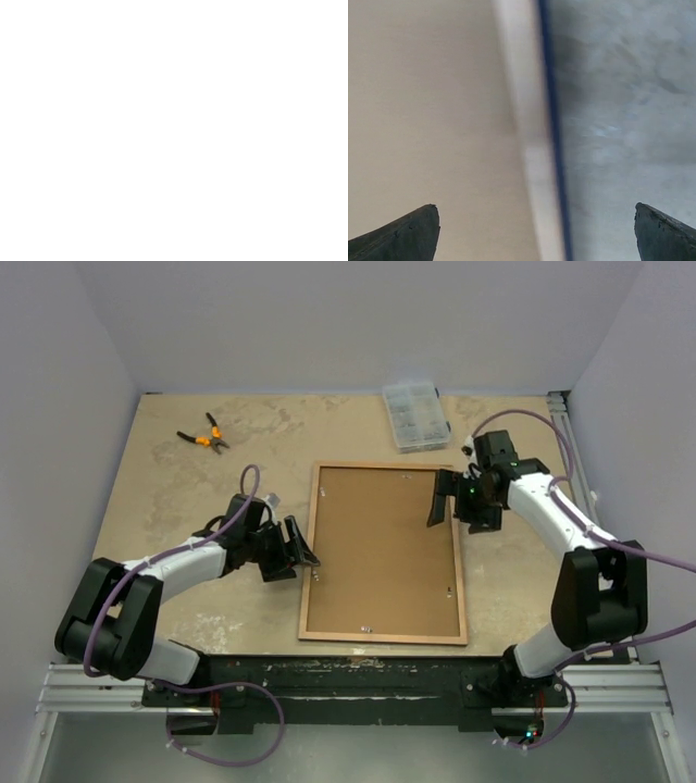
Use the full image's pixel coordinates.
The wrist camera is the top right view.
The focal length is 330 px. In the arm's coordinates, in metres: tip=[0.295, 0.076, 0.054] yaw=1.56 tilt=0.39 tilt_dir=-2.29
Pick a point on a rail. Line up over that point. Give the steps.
Rail: pixel (519, 67)
Where the gripper would land: (558, 162)
Gap right in the image: about -0.022 m
Gap up in the image: about 0.052 m
Image right, in the arm's axes = (cos(yaw), sin(yaw)) = (cos(1.56), sin(1.56)) = (0.011, 1.000)
Image up, in the arm's axes = (-sin(yaw), cos(yaw)) = (-1.000, 0.011)
Move = gap right * image right + gap up * image up = -0.022 * (0.011, 1.000) + 0.052 * (-1.000, 0.011) = (-0.052, -0.021) m
Target = tip + move = (0.295, 0.076) + (-0.052, -0.021) = (0.243, 0.055) m
Length of the move = sqrt((-0.052)^2 + (-0.021)^2) = 0.056 m
Lined up already (within 0.02 m)? 0.056 >= 0.02, so no
